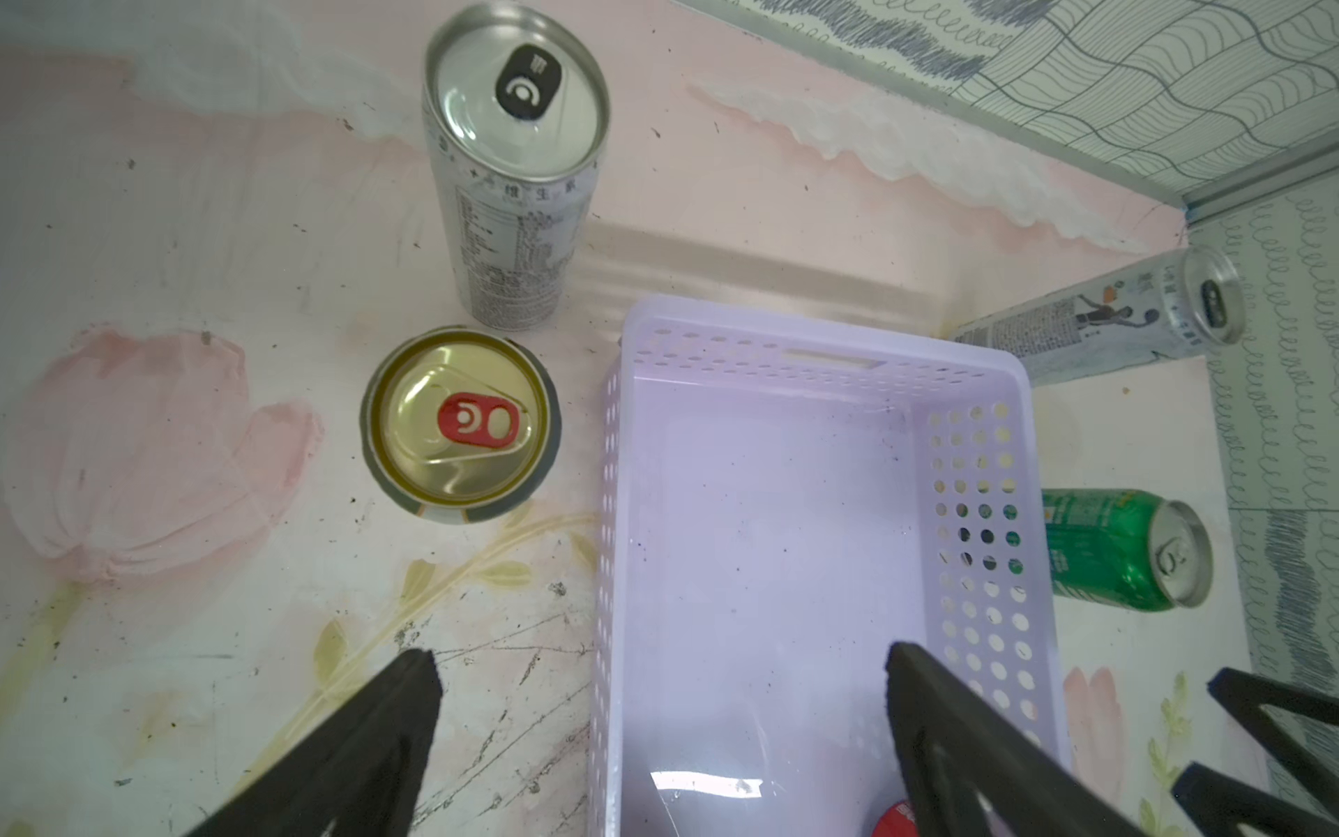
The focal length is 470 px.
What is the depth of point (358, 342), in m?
0.25
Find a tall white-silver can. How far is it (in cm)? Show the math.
Position in the image: (515, 167)
Edges: (431, 167), (598, 167)
Apparent size = 598 - 431 = 167 px
True size ~ 5.2 cm
Depth = focal length * true size / apparent size = 470 * 5.2 / 167 = 14.6 cm
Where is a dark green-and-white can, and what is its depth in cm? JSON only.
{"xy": [459, 427], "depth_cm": 15.0}
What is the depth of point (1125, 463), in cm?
43.9
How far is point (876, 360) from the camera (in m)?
0.27
